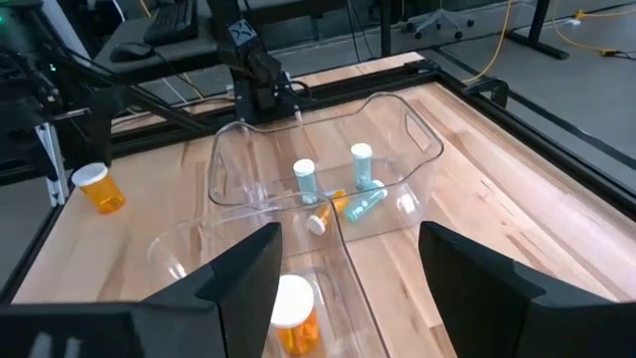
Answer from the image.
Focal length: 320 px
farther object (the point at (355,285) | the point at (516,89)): The point at (516,89)
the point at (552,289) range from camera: 6.1 cm
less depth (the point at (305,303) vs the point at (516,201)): The point at (305,303)
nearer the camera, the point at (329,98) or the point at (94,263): The point at (94,263)
